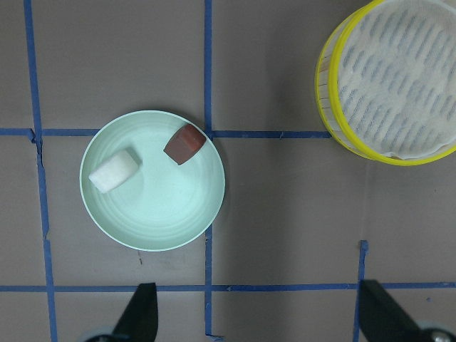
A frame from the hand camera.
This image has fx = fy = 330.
How far does the white bun near [113, 171] sit from the gripper fingertips (centimeters)? Roughly is fine. Answer in a sentence. Right now, the white bun near [113, 171] is 33 cm from the gripper tips.
Tell me the along-axis distance from the gripper's tips to the pale green plate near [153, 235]. Use centimeters. Roughly is fine. Answer in a sentence. Moving straight along its axis, the tool tip reaches the level of the pale green plate after 32 cm.
How far do I need to slide sideways to line up with the reddish-brown bun near [185, 144] (centimeters)? Roughly is fine. Answer in a sentence. Centering the tool tip on the reddish-brown bun near [185, 144] calls for a sideways translation of 7 cm left.
